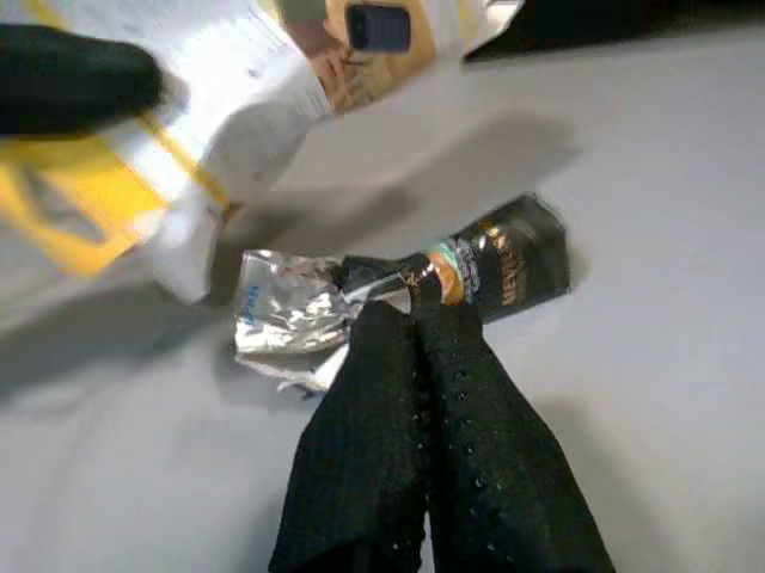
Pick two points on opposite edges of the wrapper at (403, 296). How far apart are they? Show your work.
Actual size ≈ 12.3 cm
Endpoints: (236, 331), (567, 262)
Apparent size = √((567 − 236)² + (331 − 262)²) = 338 px
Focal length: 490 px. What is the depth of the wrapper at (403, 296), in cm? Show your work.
Depth = focal length × actual size / apparent size = 490 × 12.3 / 338 = 17.8 cm
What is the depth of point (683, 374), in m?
0.156
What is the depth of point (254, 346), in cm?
15.9
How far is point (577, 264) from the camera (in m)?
0.213
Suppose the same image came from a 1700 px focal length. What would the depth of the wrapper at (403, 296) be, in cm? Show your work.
Depth = focal length × actual size / apparent size = 1700 × 12.3 / 338 = 61.9 cm
